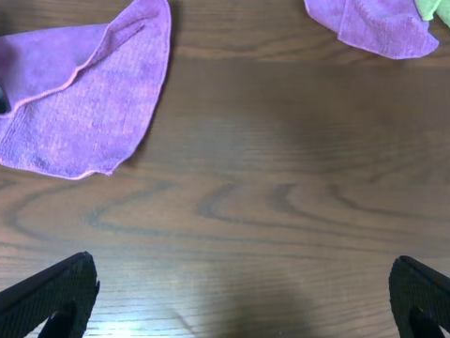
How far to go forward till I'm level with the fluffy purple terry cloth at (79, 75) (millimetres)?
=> The gripper's remaining advance to be level with the fluffy purple terry cloth at (79, 75) is 354 millimeters.
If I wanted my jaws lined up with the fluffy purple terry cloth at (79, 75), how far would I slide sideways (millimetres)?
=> The left/right gap between the gripper fingers and the fluffy purple terry cloth at (79, 75) measures 222 millimeters left.
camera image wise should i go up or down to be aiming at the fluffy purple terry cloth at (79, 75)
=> In my own camera frame, to point at the fluffy purple terry cloth at (79, 75) I have to go up.
